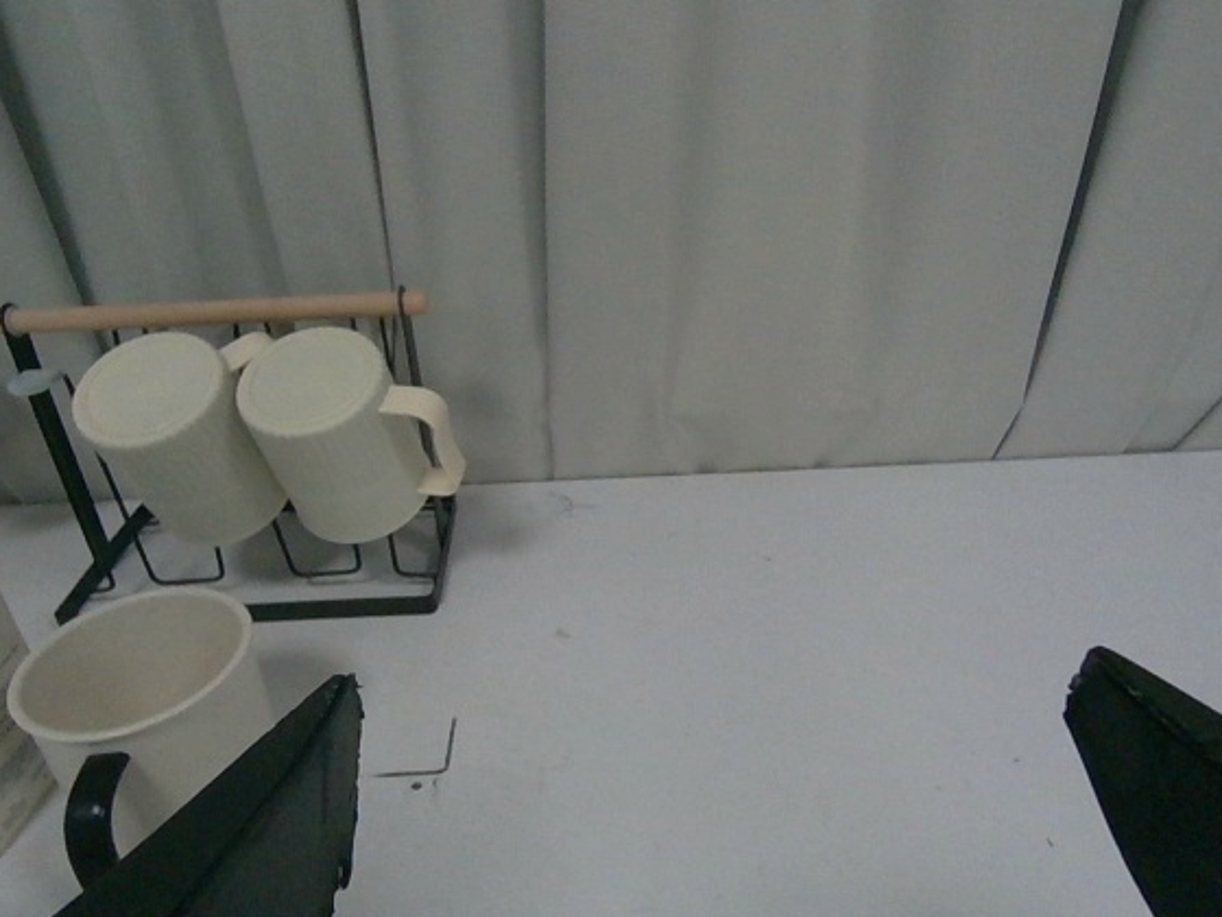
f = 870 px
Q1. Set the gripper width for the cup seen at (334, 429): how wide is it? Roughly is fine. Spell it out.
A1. three inches

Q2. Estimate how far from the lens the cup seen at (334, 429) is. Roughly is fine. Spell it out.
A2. seventeen inches

